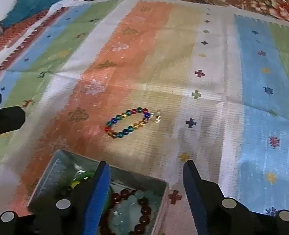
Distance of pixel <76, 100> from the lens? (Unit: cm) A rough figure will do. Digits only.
35

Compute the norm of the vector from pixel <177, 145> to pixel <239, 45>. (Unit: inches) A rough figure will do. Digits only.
12

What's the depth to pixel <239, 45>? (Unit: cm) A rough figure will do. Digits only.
41

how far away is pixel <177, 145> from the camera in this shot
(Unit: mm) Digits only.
279

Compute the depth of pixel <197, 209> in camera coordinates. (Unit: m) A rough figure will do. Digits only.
0.09

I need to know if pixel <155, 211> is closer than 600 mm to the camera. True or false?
True

